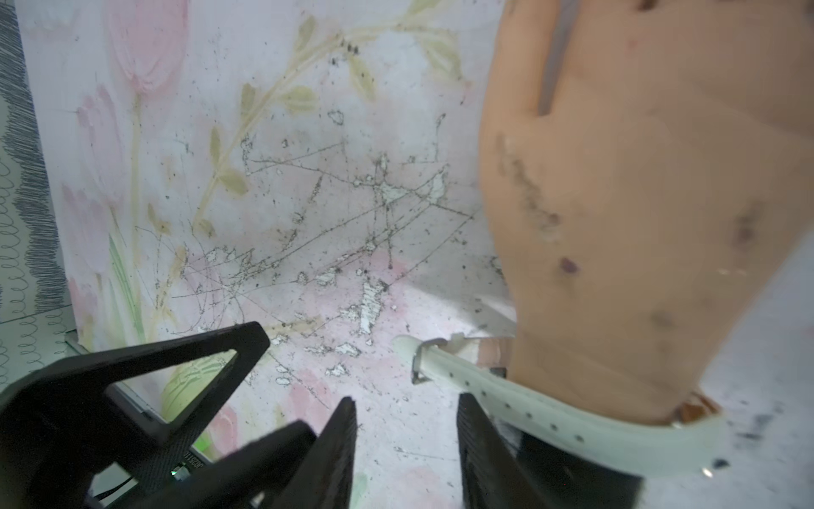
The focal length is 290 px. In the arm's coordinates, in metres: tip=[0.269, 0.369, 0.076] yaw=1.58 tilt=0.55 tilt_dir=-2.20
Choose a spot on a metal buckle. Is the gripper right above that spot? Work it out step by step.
Metal buckle: at (416, 357)
Where the gripper would land: (428, 376)
Offset right in the image ≈ -0.006 m
Offset up in the image ≈ 0.006 m
Image right, in the arm's axes = (cos(yaw), sin(yaw)) = (cos(1.58), sin(1.58)) = (-0.009, 1.000)
Image up, in the arm's axes = (-sin(yaw), cos(yaw)) = (-1.000, -0.009)
Move = offset right · image right + offset up · image up = -0.006 · (-0.009, 1.000) + 0.006 · (-1.000, -0.009) = (-0.006, -0.006) m
Goal = tip + move = (0.269, 0.369) + (-0.006, -0.006) = (0.263, 0.363) m
Distance to move = √((-0.006)² + (-0.006)²) = 0.008 m
Lined up (within 0.02 m)? 0.008 < 0.02, so yes
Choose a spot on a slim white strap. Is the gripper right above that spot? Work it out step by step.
Slim white strap: at (637, 449)
Where the gripper would land: (428, 376)
Offset right in the image ≈ 0.065 m
Offset up in the image ≈ 0.000 m
Image right, in the arm's axes = (cos(yaw), sin(yaw)) = (cos(1.58), sin(1.58)) = (-0.009, 1.000)
Image up, in the arm's axes = (-sin(yaw), cos(yaw)) = (-1.000, -0.009)
Move = offset right · image right + offset up · image up = 0.065 · (-0.009, 1.000) + 0.000 · (-1.000, -0.009) = (-0.001, 0.065) m
Goal = tip + move = (0.269, 0.369) + (-0.001, 0.065) = (0.268, 0.434) m
Distance to move = √((-0.001)² + 0.065²) = 0.065 m
Lined up (within 0.02 m)? 0.065 ≥ 0.02, so no
